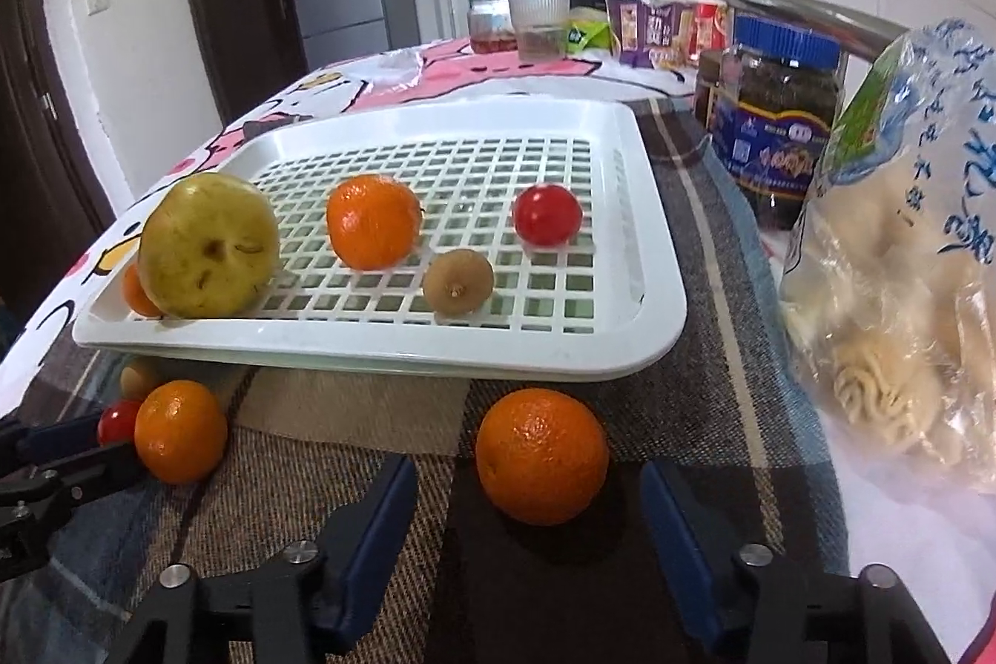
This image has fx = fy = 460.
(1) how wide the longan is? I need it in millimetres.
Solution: Around 27 millimetres, I'd say.
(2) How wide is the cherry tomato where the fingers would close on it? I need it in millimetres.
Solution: I'd put it at 31 millimetres.
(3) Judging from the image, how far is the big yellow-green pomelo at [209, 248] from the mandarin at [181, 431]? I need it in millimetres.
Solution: About 75 millimetres.
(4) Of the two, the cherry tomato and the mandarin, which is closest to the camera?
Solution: Looks like the mandarin.
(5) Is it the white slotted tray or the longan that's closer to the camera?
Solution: The white slotted tray is nearer the lens.
